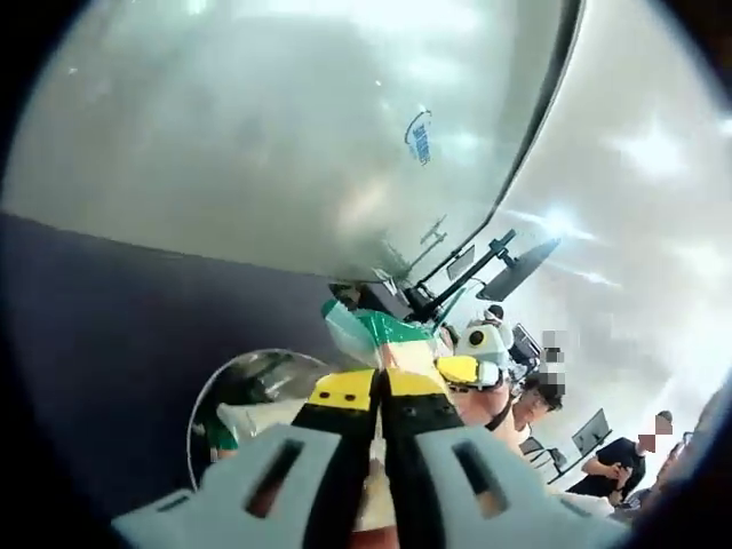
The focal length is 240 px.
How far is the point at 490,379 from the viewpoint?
0.767 ft

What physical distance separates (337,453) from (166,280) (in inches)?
16.02

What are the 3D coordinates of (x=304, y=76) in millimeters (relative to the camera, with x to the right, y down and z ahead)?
(-96, -274, 252)

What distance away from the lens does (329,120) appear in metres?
0.36

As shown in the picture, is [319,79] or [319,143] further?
[319,143]

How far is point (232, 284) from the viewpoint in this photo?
1.474 feet

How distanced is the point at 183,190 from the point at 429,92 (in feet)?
1.74

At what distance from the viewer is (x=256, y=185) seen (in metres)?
0.37

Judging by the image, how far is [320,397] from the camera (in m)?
0.08

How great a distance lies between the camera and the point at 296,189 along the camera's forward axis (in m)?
0.45

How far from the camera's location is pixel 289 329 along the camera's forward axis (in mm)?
506

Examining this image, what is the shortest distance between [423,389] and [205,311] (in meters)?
0.39

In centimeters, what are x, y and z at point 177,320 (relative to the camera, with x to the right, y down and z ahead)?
(-28.9, 7.7, 26.6)

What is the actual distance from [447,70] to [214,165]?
1.714ft

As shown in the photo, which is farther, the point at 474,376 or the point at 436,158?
the point at 436,158

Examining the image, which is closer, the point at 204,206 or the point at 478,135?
the point at 204,206

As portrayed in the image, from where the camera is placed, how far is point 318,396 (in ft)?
0.27
